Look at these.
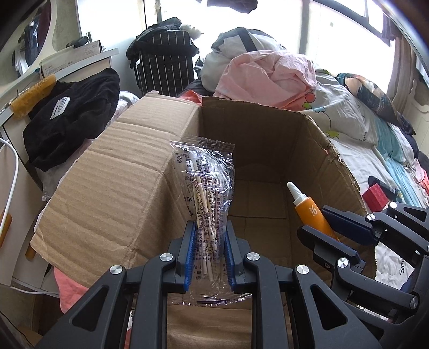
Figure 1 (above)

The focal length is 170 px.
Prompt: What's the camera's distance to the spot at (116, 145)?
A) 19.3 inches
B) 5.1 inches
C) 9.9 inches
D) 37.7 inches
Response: B

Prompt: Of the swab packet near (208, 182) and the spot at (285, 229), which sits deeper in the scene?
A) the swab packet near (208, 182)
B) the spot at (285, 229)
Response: B

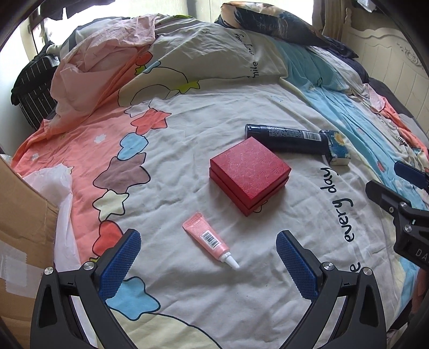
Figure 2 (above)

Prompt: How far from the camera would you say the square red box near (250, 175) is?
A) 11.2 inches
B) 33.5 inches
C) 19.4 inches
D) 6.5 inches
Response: D

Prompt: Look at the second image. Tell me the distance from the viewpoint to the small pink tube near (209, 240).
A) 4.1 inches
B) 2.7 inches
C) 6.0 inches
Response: C

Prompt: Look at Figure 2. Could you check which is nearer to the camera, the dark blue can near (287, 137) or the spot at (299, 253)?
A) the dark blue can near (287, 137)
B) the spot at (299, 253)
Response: B

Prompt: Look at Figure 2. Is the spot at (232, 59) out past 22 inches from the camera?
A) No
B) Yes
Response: A

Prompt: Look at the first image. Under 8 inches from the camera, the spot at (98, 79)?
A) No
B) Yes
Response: A

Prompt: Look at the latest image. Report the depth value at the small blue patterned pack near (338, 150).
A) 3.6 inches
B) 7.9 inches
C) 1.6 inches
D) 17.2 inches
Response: B

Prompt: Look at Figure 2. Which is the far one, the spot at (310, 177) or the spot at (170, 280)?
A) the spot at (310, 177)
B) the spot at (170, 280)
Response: A

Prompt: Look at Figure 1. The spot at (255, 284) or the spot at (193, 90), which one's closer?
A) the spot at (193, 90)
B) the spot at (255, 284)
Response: B

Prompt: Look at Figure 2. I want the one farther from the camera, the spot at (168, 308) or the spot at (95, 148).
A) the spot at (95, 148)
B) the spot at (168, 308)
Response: A

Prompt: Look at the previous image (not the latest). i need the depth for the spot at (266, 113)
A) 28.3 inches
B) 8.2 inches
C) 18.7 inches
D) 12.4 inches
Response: B

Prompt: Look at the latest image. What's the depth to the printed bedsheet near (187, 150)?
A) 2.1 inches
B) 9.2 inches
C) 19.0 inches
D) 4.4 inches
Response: B

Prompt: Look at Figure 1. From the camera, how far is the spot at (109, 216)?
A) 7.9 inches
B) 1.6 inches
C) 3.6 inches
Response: C

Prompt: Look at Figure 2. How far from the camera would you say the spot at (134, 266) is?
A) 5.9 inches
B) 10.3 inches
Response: A

